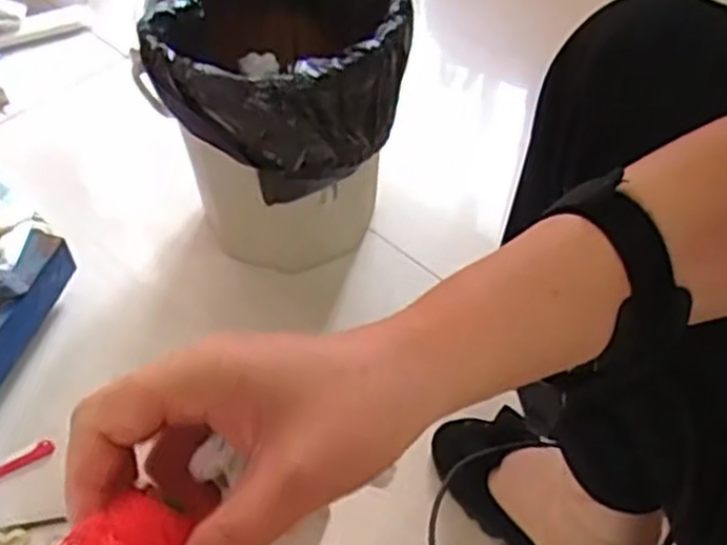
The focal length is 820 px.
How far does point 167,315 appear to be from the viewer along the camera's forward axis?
865 millimetres

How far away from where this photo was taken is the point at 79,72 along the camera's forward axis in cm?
114.2

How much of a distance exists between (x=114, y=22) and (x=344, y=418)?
106.7 centimetres

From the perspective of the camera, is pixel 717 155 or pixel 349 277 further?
pixel 349 277

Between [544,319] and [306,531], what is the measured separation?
0.11 meters

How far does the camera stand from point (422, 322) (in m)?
0.29

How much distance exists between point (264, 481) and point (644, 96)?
0.35 meters

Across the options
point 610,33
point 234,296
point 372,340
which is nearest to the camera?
point 372,340

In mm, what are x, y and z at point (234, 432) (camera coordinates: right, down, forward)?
(-42, 53, 271)

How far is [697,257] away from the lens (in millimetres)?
325

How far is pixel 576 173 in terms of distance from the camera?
0.55 meters

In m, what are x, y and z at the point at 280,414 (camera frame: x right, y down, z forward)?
(-0.027, 0.046, 0.265)

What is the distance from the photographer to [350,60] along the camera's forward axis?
0.69 metres

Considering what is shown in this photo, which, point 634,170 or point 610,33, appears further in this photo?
point 610,33

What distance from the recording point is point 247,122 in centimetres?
70.7

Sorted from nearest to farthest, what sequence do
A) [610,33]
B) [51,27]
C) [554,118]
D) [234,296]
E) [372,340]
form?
[372,340] → [610,33] → [554,118] → [234,296] → [51,27]

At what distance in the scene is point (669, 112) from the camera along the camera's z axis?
1.640 ft

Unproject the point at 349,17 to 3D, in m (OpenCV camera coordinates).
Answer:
(-0.013, -0.252, 0.826)

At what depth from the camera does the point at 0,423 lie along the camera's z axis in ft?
2.71

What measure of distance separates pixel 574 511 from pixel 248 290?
0.44 metres

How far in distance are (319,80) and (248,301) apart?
0.29 meters

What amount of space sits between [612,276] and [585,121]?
232mm

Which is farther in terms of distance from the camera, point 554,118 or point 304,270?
point 304,270
